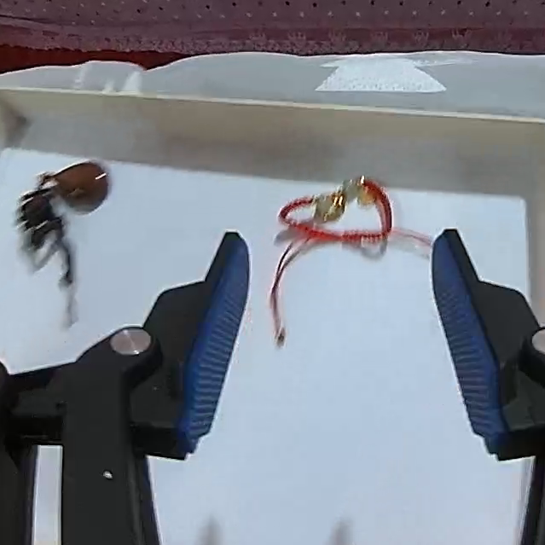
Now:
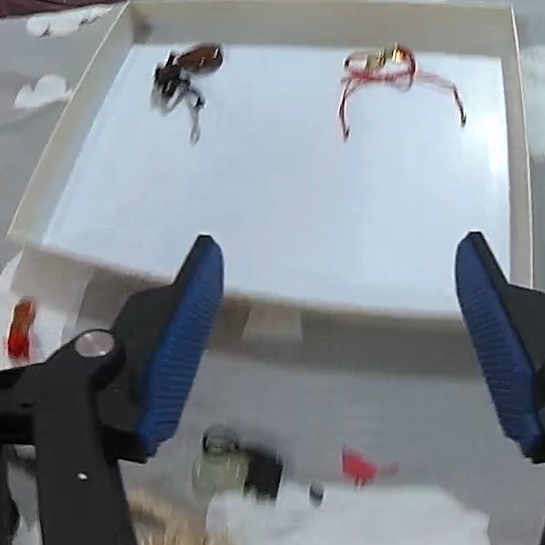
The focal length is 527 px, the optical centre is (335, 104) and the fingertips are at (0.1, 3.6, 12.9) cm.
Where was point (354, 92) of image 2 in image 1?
[296, 260]
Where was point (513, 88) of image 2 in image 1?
[544, 252]
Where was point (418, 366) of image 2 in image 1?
out of view
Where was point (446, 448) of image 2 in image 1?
out of view
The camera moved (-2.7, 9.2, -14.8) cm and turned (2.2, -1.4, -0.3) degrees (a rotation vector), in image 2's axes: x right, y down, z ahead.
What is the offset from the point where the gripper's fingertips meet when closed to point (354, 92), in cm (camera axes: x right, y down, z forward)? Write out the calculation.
Same point in image 1: (296, 260)
Lens distortion: small
Corrected for the turn = (296, 260) rotated by (-2.2, 1.4, 0.3) degrees = (308, 282)
Shift in y = 282 - 92 = 190 px
Pixels from centre = 282 - 104 = 178 px
Depth = (focal length * move down - pixels from centre * move ahead) / shift = (527 * 9.2 - 178 * (-14.8)) / 190 = (4848.4 - (-2634.4)) / 190 = 7482.8 / 190 = 39.4 cm
Right of the camera = (x - centre x) * depth / focal length = (354 - 335) * 39.4 / 527 = 1.4 cm
Down from the camera = (y - centre y) * depth / focal length = (92 - 104) * 39.4 / 527 = -0.9 cm
Offset = (right, down, depth) - fingertips = (1.4, -0.9, 39.4) - (0.1, 3.6, 12.9) = (1.3, -4.5, 26.5) cm
Between the fingers? no
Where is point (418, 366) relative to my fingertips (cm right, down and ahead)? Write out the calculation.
Same point in image 1: out of view, so can't triangulate
Estimated depth ≈ 26.1 cm
Right of the camera ≈ 4.5 cm
Down from the camera ≈ 14.3 cm
Offset = (right, down, depth) - fingertips = (4.5, 14.3, 26.1) - (0.1, 3.6, 12.9) = (4.4, 10.7, 13.2) cm
Between the fingers? no
